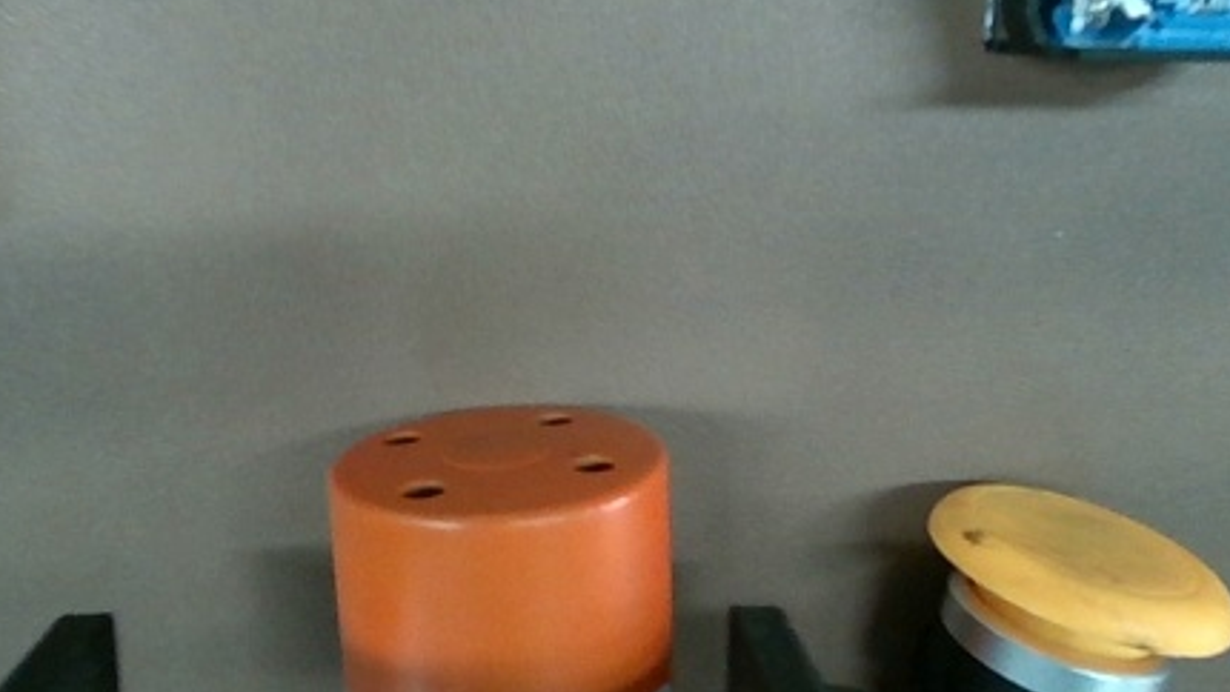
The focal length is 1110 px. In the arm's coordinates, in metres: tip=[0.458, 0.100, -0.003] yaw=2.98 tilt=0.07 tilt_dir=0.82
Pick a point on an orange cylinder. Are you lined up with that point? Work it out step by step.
Orange cylinder: pixel (504, 653)
Where the gripper would land: (428, 642)
Gap right in the image ≈ 0.013 m
Gap up in the image ≈ 0.016 m
Image right, in the arm's axes = (cos(yaw), sin(yaw)) = (cos(2.98), sin(2.98)) = (-0.987, 0.161)
Image up, in the arm's axes = (-sin(yaw), cos(yaw)) = (-0.161, -0.987)
Move = gap right * image right + gap up * image up = 0.013 * (-0.987, 0.161) + 0.016 * (-0.161, -0.987) = (-0.015, -0.014) m
New position = tip + move = (0.458, 0.100) + (-0.015, -0.014) = (0.443, 0.086) m
Distance to move = sqrt((-0.015)^2 + (-0.014)^2) = 0.021 m
Lined up (within 0.02 m)? 0.021 >= 0.02, so no
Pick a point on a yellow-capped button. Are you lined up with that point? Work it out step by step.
Yellow-capped button: pixel (1076, 630)
Where the gripper would land: (428, 642)
Gap right in the image ≈ 0.085 m
Gap up in the image ≈ 0.012 m
Image right, in the arm's axes = (cos(yaw), sin(yaw)) = (cos(2.98), sin(2.98)) = (-0.987, 0.161)
Image up, in the arm's axes = (-sin(yaw), cos(yaw)) = (-0.161, -0.987)
Move = gap right * image right + gap up * image up = 0.085 * (-0.987, 0.161) + 0.012 * (-0.161, -0.987) = (-0.086, 0.002) m
New position = tip + move = (0.458, 0.100) + (-0.086, 0.002) = (0.372, 0.102) m
Distance to move = sqrt((-0.086)^2 + 0.002^2) = 0.086 m
Lined up (within 0.02 m)? 0.086 >= 0.02, so no
